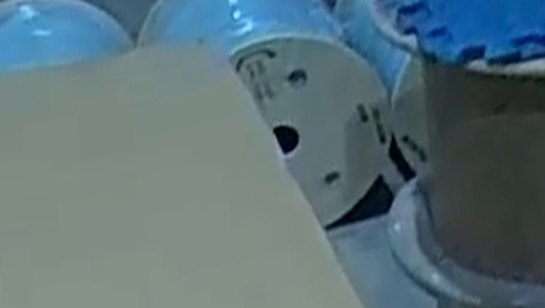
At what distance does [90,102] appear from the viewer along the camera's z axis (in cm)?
100.6

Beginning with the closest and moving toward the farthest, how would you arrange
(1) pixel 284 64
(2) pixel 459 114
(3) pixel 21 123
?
(3) pixel 21 123, (2) pixel 459 114, (1) pixel 284 64

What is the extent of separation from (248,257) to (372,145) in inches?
30.36

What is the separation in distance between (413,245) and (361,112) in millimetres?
505

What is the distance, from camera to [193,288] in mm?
1353

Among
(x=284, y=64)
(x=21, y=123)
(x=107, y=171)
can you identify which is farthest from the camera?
(x=284, y=64)

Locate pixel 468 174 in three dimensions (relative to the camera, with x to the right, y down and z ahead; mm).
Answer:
(194, 20, 1266)

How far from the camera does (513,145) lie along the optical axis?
49.95 inches

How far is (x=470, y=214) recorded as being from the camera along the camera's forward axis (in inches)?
50.92

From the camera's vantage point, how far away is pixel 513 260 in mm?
1363

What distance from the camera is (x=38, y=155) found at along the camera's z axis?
3.282ft

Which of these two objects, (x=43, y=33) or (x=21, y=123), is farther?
(x=43, y=33)

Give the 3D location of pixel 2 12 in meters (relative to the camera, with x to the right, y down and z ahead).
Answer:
(-0.423, -0.221, 1.999)

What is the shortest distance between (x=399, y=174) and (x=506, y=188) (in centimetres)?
89.9

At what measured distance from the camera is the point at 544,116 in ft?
4.180

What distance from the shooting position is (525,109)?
4.119ft

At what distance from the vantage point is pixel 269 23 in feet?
7.550

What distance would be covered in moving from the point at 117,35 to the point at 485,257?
109.3cm

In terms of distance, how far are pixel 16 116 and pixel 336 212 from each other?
1.264 meters

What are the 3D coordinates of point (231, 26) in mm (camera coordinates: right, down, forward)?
(-71, -219, 2190)

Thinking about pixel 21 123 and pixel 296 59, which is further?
pixel 296 59

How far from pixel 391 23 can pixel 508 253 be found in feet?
0.899
